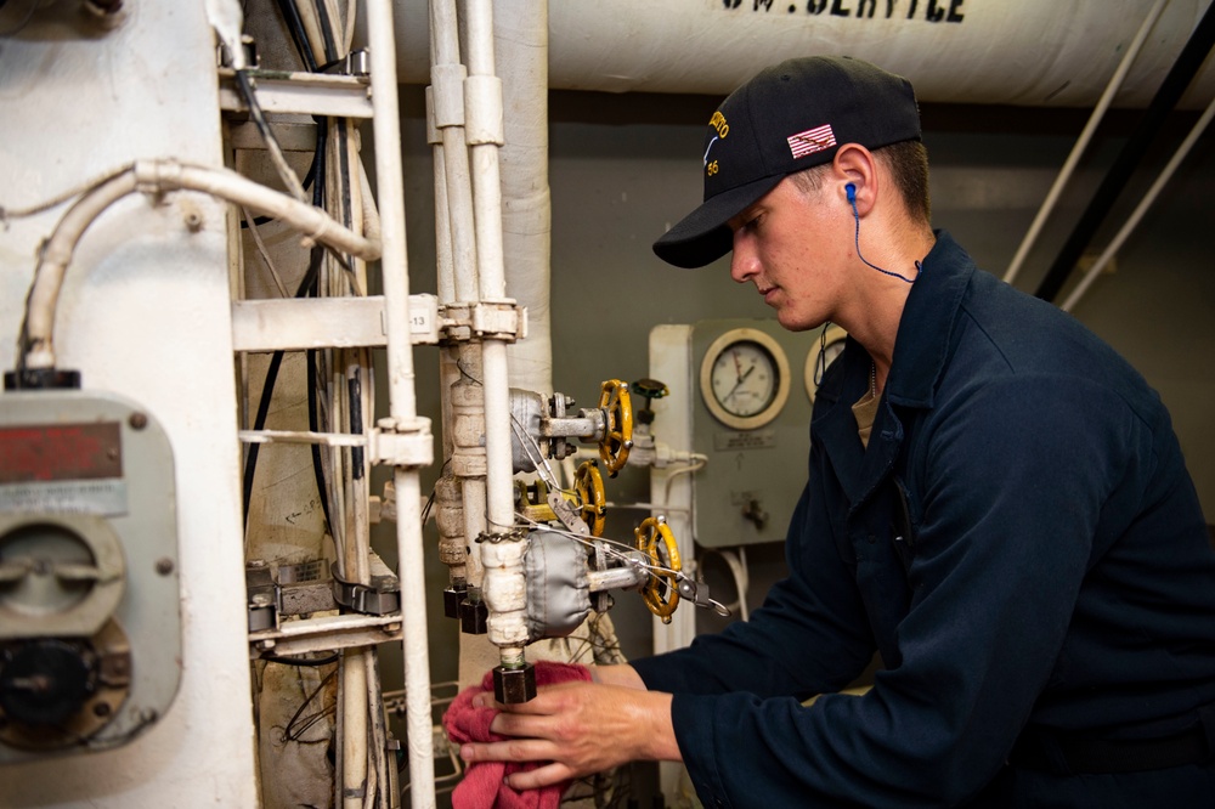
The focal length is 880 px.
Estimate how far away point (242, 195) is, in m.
0.751
